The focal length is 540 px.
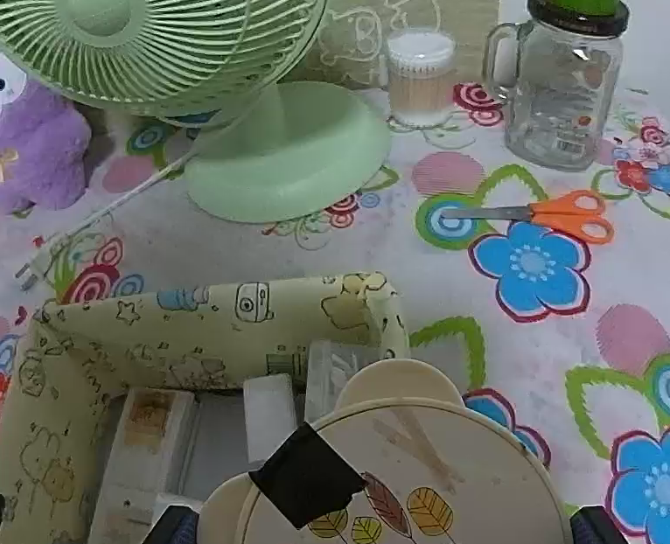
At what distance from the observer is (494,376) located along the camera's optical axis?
11.94 inches

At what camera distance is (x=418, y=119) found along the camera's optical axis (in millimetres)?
454

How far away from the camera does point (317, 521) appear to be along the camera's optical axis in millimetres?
102

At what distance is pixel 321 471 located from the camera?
0.351ft

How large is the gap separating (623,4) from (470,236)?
21.1cm

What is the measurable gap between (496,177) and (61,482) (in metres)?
0.367

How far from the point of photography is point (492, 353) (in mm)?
313

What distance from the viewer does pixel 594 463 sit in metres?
0.261

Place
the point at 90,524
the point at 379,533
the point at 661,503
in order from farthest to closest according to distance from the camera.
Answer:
the point at 90,524
the point at 661,503
the point at 379,533

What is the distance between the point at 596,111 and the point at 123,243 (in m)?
0.380

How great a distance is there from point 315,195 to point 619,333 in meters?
0.239

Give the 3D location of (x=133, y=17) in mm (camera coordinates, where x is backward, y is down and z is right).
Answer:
(-232, -129, -100)

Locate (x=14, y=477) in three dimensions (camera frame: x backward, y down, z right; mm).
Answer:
(-217, 92, -161)

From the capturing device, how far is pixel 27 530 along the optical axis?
8.46 inches

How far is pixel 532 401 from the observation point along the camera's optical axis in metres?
0.290

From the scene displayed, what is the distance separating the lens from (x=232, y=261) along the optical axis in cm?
39.1

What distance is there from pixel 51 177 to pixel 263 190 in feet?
0.700

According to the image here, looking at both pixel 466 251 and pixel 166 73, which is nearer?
pixel 166 73

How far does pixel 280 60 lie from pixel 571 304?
0.234m

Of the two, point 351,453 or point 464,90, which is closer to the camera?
point 351,453

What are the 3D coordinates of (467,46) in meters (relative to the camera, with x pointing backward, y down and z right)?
(-0.474, -0.220, 0.119)

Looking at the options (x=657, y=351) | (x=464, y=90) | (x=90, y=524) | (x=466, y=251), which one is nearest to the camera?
(x=90, y=524)
